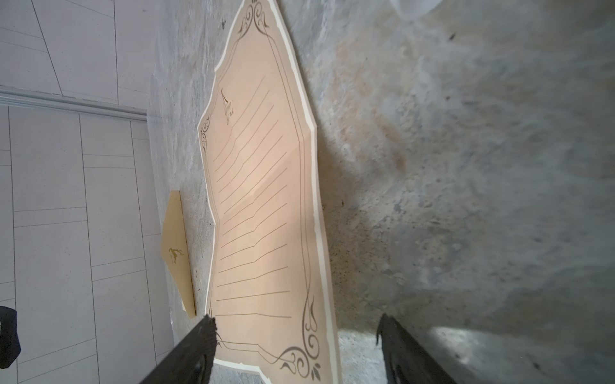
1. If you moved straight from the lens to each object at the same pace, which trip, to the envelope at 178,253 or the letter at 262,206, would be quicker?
the letter
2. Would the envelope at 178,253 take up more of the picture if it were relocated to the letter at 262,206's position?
yes
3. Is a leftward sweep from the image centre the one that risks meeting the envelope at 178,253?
yes
